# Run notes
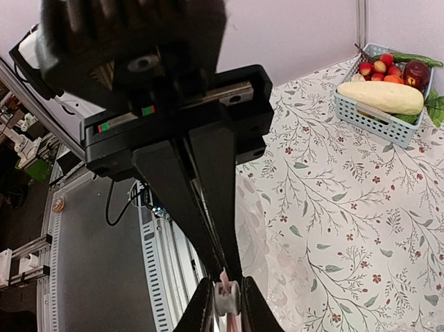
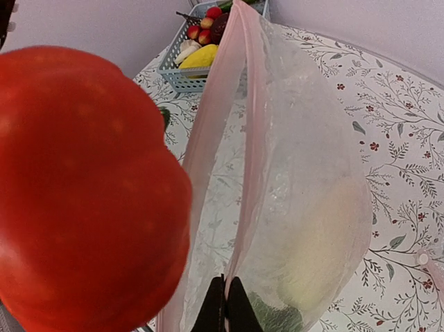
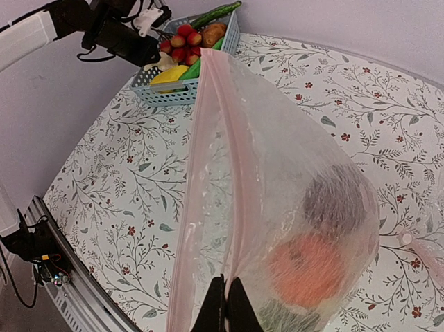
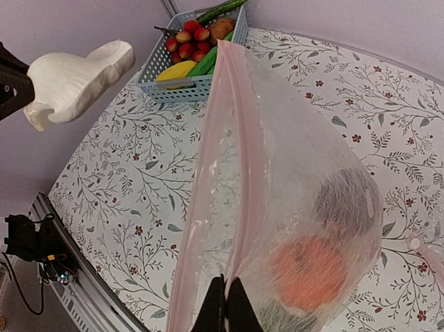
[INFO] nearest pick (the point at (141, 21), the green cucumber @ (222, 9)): the green cucumber @ (222, 9)
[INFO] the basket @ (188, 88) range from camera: 462 millimetres
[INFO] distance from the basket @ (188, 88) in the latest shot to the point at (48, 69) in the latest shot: 366 millimetres
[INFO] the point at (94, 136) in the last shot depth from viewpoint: 579 millimetres
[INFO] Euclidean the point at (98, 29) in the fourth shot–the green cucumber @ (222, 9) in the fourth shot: 351 millimetres
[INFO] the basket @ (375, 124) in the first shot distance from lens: 442 millimetres
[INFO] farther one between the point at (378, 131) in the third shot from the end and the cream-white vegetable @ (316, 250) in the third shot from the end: the point at (378, 131) in the third shot from the end
